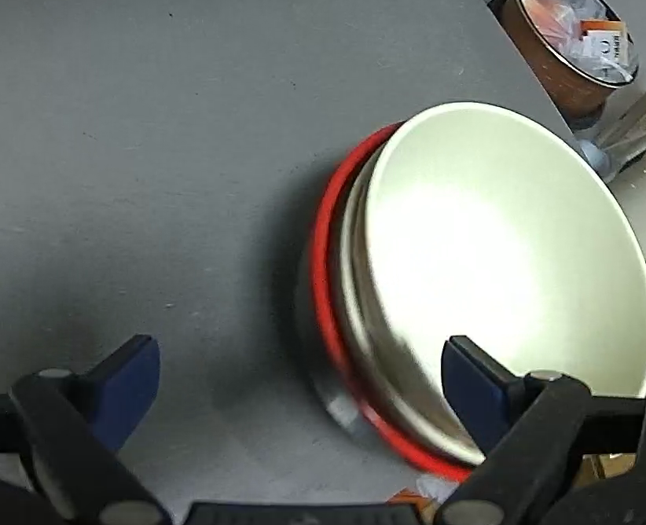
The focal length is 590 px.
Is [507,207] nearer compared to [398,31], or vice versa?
[507,207]

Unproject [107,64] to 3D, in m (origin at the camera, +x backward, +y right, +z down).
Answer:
(-0.288, -0.116, -0.105)

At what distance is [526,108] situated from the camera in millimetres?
420

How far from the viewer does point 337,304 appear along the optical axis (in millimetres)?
197

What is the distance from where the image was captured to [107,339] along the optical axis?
24.4 cm

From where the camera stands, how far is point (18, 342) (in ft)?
0.745

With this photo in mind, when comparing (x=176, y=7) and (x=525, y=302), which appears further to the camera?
(x=176, y=7)

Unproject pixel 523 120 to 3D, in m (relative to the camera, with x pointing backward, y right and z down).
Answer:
(-0.241, 0.088, -0.060)

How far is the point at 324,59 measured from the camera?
351mm

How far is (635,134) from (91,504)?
894 millimetres

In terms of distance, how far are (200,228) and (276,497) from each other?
0.132 meters

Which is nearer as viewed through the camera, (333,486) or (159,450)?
(159,450)

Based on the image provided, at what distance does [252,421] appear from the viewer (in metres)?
0.260

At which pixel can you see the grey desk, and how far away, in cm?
(71, 74), 27.7 cm

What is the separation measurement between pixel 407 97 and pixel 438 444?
0.808 ft

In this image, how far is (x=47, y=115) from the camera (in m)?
0.265

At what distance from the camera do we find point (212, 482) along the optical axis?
9.54 inches

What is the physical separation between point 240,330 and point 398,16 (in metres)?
0.260
